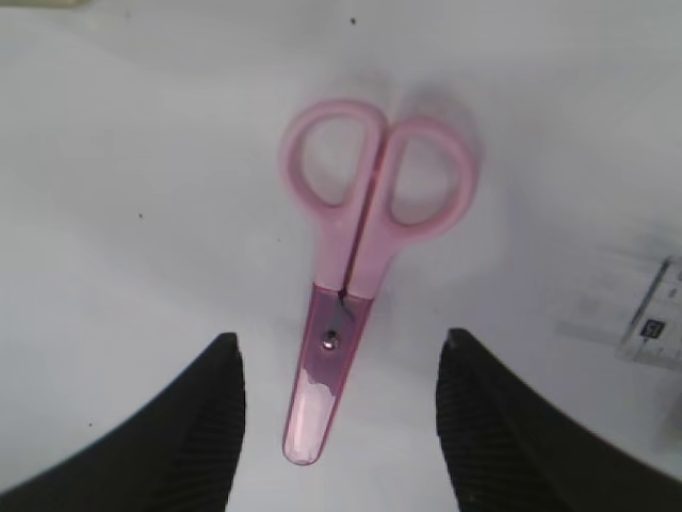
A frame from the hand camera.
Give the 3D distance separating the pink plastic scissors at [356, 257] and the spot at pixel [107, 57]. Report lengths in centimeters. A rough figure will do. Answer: 9
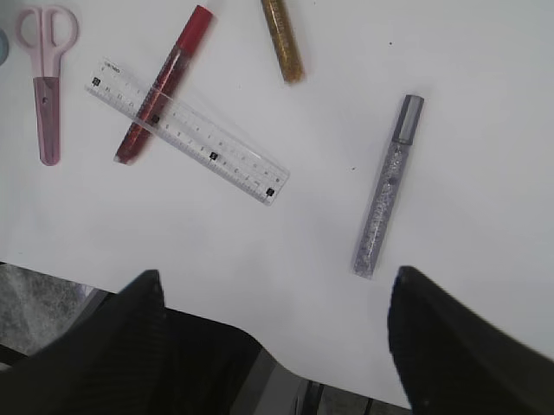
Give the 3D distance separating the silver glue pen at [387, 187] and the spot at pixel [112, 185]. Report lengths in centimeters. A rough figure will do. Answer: 21
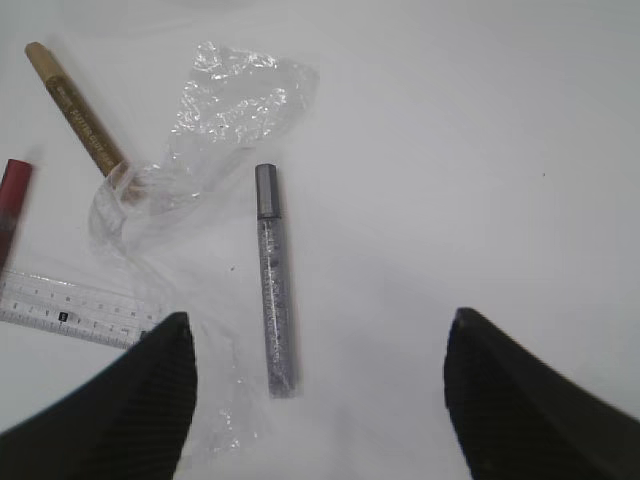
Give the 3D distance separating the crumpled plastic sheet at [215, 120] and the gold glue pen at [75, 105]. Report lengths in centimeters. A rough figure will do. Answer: 9
